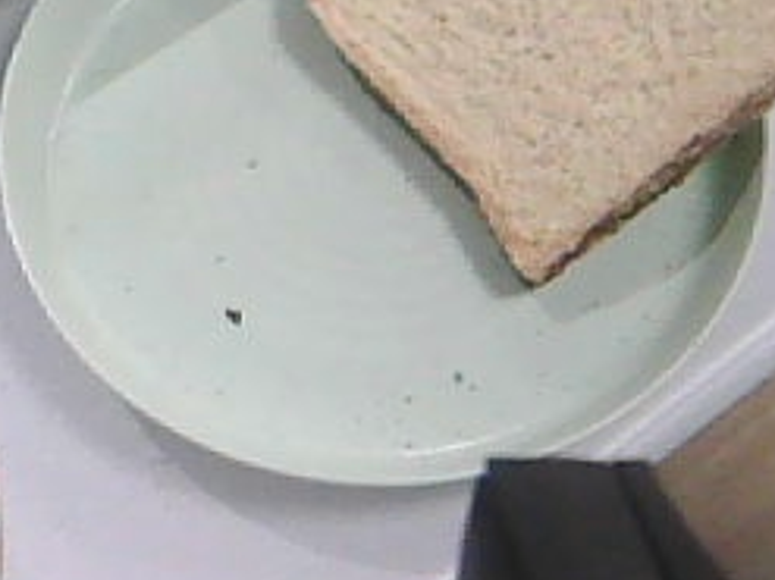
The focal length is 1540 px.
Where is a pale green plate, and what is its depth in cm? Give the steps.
Position in the image: (240, 236)
Edges: (33, 12), (643, 387)
Apparent span = sqrt((643 - 33)**2 + (387 - 12)**2) = 716 px
Physical span ~ 17.6 cm
Depth = focal length * physical span / apparent span = 1540 * 17.6 / 716 = 37.9 cm
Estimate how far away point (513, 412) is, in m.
0.36
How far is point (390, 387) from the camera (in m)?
0.37
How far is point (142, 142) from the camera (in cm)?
39.8
